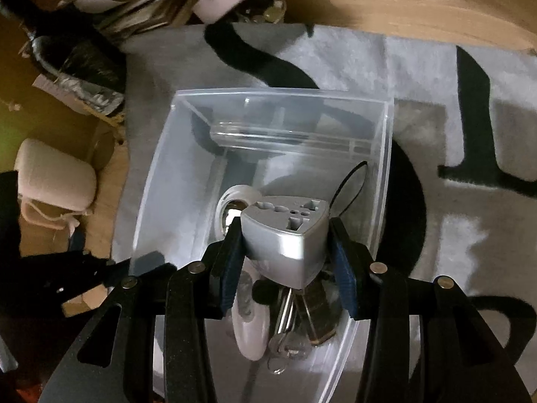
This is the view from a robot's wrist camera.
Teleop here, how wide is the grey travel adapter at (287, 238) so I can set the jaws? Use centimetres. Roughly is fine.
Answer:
It's about 4 cm across.
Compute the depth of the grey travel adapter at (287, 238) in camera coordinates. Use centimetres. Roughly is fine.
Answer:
The grey travel adapter at (287, 238) sits about 9 cm away.
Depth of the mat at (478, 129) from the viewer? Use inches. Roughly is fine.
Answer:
Maybe 7 in.
